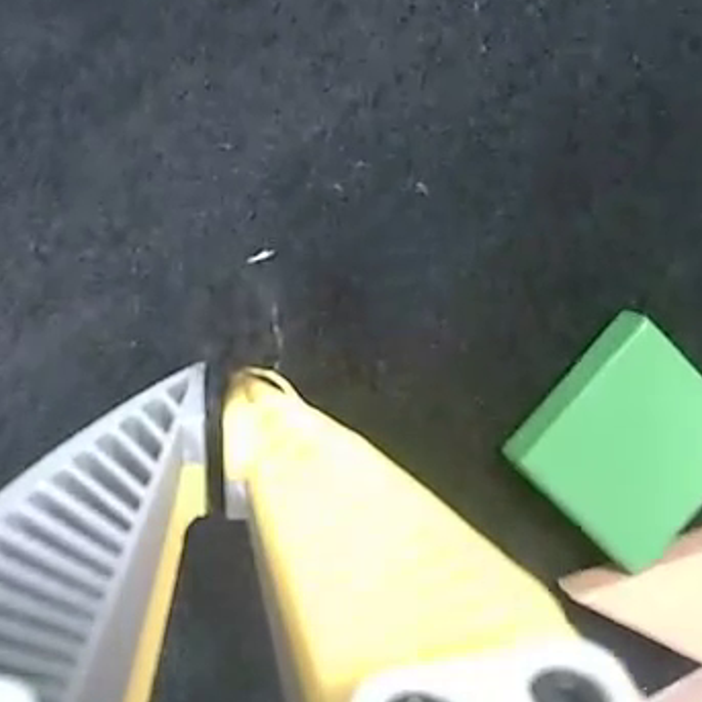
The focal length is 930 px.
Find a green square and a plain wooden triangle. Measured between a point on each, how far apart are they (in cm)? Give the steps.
Green square: pixel (635, 439), depth ≈ 16.5 cm
Plain wooden triangle: pixel (688, 602), depth ≈ 17.4 cm
Offset in the image plane ≈ 3.5 cm
Depth offset = 17.4 − 16.5 = 0.9 cm
Total distance = √(offset in the image plane² + depth offset²) = √(3.5² + 0.9²) = 3.6 cm
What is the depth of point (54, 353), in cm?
15.3
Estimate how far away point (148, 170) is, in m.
0.15
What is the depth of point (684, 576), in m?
0.17
